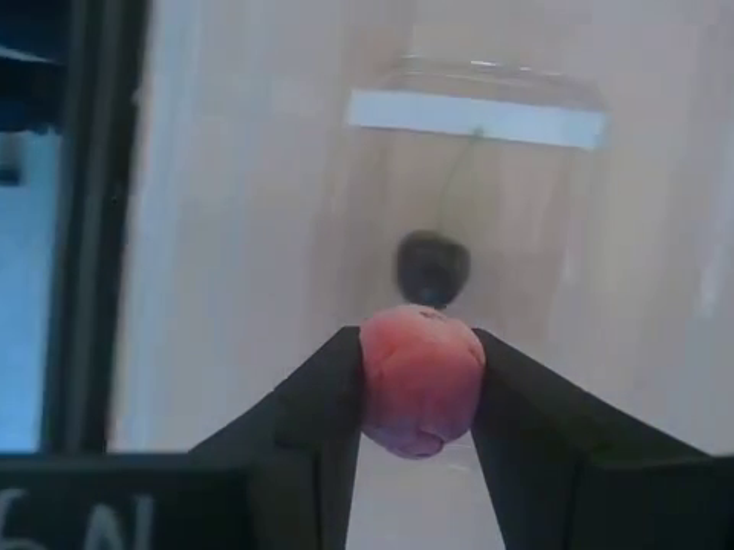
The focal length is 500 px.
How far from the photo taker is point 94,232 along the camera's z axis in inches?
7.30

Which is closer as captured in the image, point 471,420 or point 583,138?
point 471,420

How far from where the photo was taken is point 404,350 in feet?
0.299

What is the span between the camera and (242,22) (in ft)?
0.569

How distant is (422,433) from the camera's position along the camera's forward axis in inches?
3.60

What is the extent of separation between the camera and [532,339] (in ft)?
0.547

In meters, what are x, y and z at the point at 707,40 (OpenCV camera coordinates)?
(0.106, -0.073, 0.151)

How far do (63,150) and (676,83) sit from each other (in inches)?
8.38

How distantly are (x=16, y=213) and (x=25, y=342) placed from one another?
26.7 cm

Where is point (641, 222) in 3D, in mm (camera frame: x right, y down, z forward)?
(89, -17, 158)

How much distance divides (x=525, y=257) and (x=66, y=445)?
7.52 inches

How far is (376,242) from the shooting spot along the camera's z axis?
173mm

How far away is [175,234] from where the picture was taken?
18.5 cm

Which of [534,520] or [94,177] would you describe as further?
[94,177]

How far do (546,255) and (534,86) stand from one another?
5.5 cm

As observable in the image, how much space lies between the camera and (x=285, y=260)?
179mm

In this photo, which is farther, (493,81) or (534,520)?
(493,81)
